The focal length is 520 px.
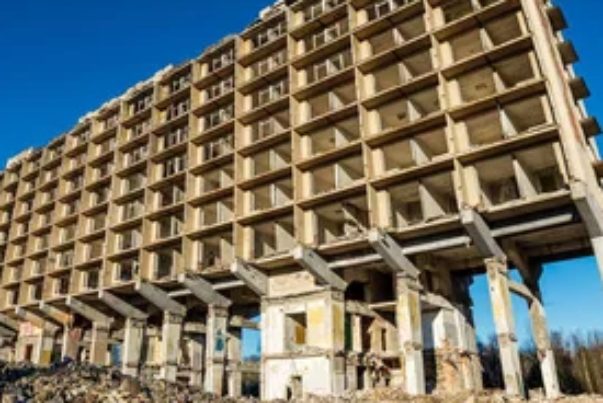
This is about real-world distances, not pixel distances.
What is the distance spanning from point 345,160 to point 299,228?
431 centimetres

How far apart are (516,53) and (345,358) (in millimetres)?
15298

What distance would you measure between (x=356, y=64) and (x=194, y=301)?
1771 cm

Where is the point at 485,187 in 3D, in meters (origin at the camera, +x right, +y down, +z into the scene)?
(8.43, -0.79, 25.55)

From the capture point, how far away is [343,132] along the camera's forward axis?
27265 mm

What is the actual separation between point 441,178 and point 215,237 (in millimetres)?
14216

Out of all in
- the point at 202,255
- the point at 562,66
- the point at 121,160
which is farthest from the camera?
the point at 121,160

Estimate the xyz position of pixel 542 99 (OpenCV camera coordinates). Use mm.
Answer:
(9254, -4079, 21323)

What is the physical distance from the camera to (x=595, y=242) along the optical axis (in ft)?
68.6

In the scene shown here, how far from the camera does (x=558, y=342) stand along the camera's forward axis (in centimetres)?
8079

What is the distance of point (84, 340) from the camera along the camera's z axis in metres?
38.6

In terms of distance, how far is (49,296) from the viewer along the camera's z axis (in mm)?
38839

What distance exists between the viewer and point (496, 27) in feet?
77.8

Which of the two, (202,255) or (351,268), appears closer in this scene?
(351,268)

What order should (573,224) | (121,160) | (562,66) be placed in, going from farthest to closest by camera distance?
(121,160), (562,66), (573,224)

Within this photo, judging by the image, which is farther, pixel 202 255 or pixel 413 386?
pixel 202 255

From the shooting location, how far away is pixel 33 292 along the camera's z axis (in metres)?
41.3

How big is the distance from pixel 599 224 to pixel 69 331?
34.7 m

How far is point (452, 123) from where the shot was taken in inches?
894

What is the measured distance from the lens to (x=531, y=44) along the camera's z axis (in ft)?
70.9

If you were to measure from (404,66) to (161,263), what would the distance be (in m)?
19.6

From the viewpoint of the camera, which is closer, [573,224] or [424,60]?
[573,224]

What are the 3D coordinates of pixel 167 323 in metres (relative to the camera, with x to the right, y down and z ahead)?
(-8.49, 7.48, 32.60)
